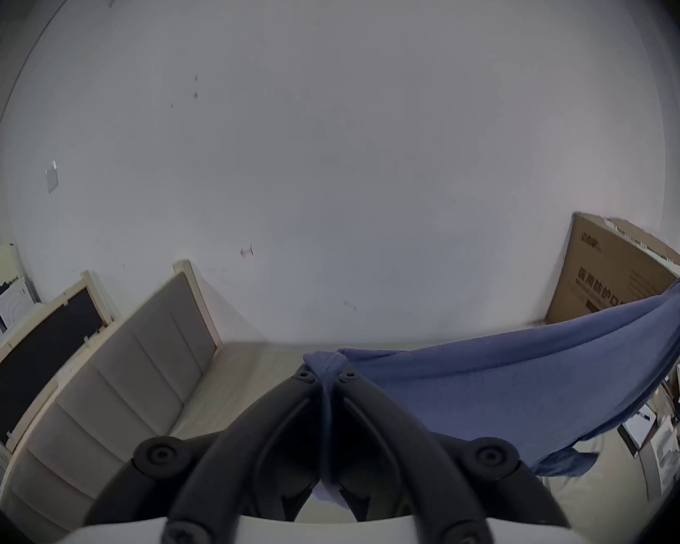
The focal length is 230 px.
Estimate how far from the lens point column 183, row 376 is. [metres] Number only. 0.642
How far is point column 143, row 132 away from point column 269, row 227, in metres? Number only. 0.613
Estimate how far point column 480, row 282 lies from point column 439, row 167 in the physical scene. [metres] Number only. 0.433
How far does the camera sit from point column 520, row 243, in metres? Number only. 0.673
